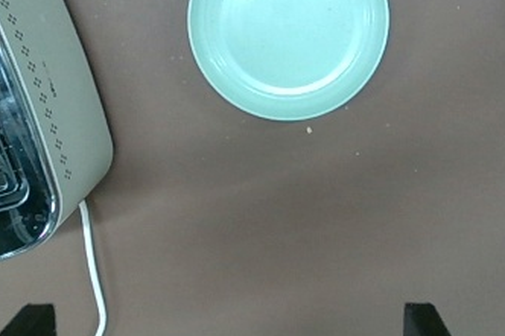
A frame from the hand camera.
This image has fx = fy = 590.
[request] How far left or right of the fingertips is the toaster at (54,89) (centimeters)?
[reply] 17.2 centimetres to the left to line up with the toaster at (54,89).
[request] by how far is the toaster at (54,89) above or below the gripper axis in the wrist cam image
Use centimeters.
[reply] That's 3.7 centimetres up, gripper frame.
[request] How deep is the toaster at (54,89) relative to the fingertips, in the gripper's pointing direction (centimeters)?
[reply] 33.5 centimetres more.
